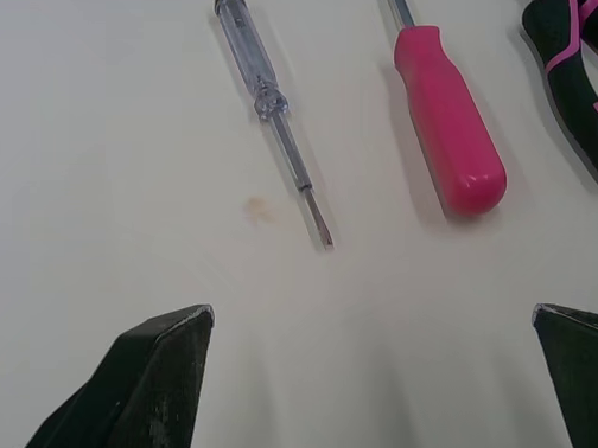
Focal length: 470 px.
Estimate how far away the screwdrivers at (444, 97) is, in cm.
17.2
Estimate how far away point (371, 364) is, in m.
0.15
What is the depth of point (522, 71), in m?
0.20
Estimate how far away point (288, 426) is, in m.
0.14
